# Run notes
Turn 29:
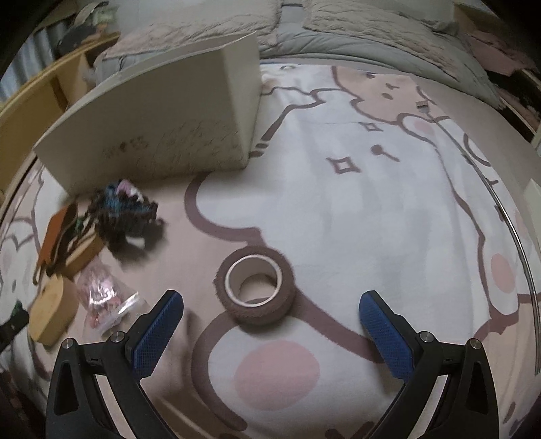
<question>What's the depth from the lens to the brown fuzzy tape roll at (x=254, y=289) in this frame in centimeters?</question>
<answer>12.4 cm.</answer>
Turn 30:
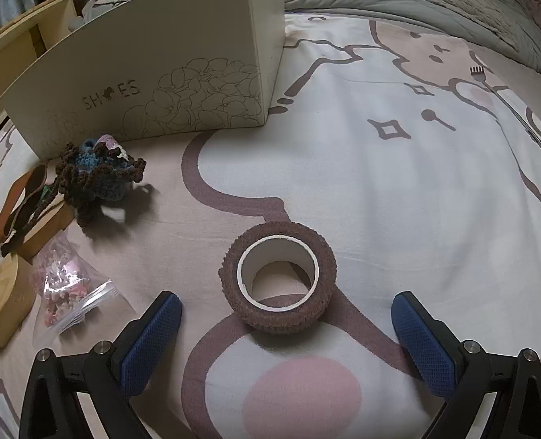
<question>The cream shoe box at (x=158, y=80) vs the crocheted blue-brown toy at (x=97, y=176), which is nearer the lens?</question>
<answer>The crocheted blue-brown toy.</answer>
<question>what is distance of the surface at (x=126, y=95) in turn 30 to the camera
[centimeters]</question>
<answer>14.6 cm.</answer>
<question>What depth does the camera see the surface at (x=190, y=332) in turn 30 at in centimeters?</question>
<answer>9.3 cm.</answer>
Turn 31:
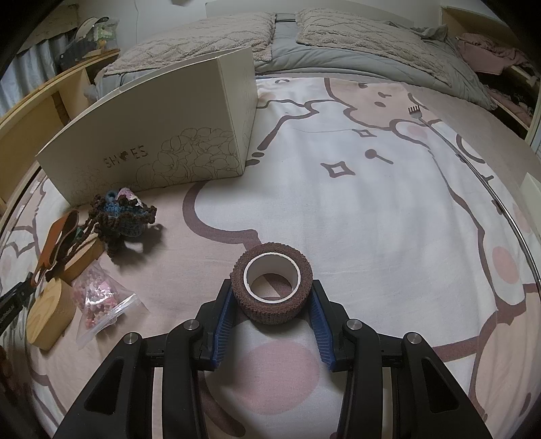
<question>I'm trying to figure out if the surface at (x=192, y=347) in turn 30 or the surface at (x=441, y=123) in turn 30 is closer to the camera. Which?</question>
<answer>The surface at (x=192, y=347) in turn 30.</answer>
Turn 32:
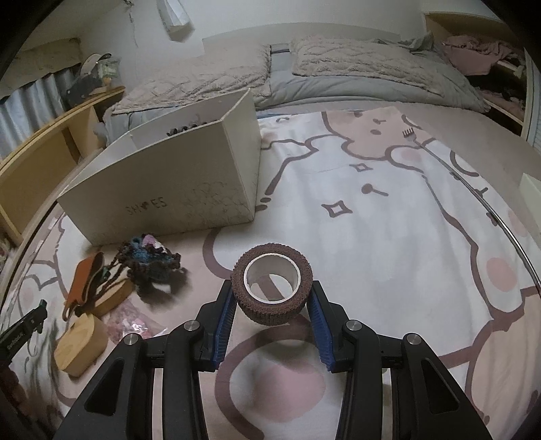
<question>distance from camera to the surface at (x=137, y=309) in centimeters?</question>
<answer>15.0 cm.</answer>
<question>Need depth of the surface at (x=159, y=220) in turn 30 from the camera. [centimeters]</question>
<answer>12.7 cm.</answer>
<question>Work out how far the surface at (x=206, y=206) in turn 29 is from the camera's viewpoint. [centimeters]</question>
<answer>16.3 cm.</answer>
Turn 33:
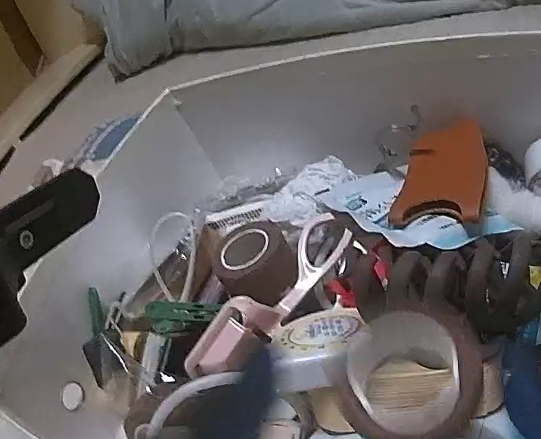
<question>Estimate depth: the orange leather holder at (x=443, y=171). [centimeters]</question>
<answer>22.7 cm.</answer>
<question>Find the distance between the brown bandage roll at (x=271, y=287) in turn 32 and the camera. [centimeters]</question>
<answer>16.2 cm.</answer>
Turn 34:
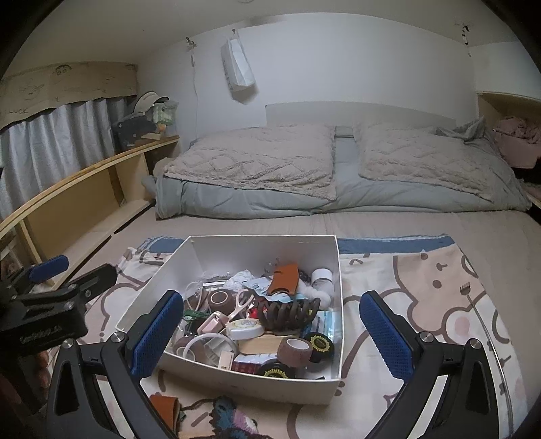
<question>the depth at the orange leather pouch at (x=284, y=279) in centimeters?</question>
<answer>34.2 cm.</answer>
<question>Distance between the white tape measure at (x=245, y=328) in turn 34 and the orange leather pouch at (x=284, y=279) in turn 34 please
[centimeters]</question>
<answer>11.6 cm.</answer>
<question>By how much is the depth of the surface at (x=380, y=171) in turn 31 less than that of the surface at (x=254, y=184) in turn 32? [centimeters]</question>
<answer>7.1 cm.</answer>
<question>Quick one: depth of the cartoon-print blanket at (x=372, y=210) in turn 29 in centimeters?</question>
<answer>15.1 cm.</answer>
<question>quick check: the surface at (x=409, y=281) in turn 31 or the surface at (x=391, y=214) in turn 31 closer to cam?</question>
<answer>The surface at (x=409, y=281) in turn 31.</answer>
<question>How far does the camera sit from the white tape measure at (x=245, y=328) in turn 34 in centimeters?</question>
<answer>25.3 cm.</answer>
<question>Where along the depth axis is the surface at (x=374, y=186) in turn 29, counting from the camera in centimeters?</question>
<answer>16.4 cm.</answer>
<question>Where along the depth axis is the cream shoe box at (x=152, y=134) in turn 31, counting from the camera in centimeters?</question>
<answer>14.8 cm.</answer>
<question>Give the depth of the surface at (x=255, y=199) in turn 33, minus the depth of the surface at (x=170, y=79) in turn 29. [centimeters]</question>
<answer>20.1 cm.</answer>
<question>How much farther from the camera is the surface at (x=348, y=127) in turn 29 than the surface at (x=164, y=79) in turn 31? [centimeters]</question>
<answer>10.9 cm.</answer>
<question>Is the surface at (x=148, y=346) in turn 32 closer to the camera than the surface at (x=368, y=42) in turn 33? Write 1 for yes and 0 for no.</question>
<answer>1</answer>
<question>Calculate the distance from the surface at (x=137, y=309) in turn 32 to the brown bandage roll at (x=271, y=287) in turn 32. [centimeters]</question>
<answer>12.3 cm.</answer>
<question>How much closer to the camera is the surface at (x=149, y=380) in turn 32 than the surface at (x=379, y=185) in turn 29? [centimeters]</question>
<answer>10.9 cm.</answer>
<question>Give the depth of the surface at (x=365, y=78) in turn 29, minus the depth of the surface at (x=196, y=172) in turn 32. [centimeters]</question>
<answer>13.3 cm.</answer>
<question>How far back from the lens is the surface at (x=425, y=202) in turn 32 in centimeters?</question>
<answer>19.6 cm.</answer>
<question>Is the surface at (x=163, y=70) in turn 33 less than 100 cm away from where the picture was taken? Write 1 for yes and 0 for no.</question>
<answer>1</answer>
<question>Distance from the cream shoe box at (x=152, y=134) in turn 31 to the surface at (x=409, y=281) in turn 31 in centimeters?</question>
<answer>23.2 cm.</answer>
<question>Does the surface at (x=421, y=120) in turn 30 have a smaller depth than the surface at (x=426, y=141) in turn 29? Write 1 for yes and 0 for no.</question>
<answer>1</answer>
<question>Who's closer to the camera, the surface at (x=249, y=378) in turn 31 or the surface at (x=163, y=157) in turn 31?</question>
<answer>The surface at (x=249, y=378) in turn 31.</answer>
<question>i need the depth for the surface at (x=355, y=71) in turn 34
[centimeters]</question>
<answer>76.7 cm.</answer>
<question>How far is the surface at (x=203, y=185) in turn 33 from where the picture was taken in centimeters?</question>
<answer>38.6 cm.</answer>
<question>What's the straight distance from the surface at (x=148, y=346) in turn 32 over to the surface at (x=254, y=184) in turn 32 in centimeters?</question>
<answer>21.7 cm.</answer>
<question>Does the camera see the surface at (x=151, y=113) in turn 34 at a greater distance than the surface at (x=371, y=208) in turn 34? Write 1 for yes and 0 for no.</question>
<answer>1</answer>
